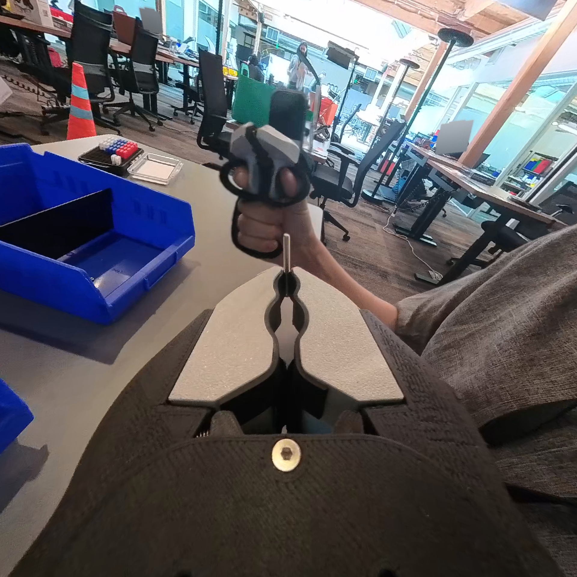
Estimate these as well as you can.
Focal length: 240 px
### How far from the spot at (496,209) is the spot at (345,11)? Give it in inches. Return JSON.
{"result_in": 237.0}

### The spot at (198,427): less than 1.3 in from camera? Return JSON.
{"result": false}

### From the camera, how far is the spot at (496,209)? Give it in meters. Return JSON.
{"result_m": 1.804}

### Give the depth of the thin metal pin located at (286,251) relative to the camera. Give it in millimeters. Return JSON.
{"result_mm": 149}

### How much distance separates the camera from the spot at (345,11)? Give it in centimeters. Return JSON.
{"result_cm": 497.4}

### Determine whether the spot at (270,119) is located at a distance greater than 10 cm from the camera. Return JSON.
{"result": true}

